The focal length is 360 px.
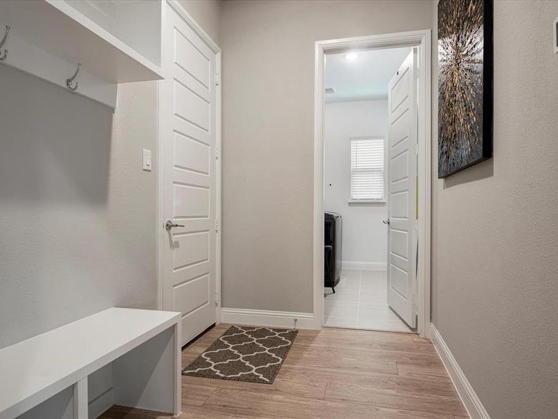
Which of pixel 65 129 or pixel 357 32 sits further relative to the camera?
pixel 357 32

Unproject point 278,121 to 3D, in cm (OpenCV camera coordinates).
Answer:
(0, -73, 302)

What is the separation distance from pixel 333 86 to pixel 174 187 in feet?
11.7

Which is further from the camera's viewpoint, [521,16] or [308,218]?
[308,218]

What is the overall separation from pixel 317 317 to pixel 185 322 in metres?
1.03

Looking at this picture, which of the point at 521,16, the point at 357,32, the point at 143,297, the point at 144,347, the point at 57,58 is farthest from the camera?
the point at 357,32

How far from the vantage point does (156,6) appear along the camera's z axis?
5.88ft

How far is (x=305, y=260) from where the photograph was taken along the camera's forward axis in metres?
2.96

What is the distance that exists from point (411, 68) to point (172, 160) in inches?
80.9

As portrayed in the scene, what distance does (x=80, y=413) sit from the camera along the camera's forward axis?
114 centimetres

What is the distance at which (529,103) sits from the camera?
45.1 inches

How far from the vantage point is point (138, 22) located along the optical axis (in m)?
1.85

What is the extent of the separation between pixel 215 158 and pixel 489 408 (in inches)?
95.3

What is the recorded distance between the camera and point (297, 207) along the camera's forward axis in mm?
2979

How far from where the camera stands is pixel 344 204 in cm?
595

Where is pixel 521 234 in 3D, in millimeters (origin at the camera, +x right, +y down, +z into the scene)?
(802, 84, 1192)

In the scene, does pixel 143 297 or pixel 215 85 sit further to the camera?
pixel 215 85

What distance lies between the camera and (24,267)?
1.35 meters

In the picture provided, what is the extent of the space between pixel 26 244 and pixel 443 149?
2245 millimetres

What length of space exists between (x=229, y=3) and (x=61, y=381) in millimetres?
3056

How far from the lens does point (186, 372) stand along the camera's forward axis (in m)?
2.16

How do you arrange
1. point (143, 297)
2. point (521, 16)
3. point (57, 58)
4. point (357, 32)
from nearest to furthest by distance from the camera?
point (521, 16) → point (57, 58) → point (143, 297) → point (357, 32)

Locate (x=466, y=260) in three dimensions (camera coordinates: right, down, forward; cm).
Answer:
(95, 26, 182)
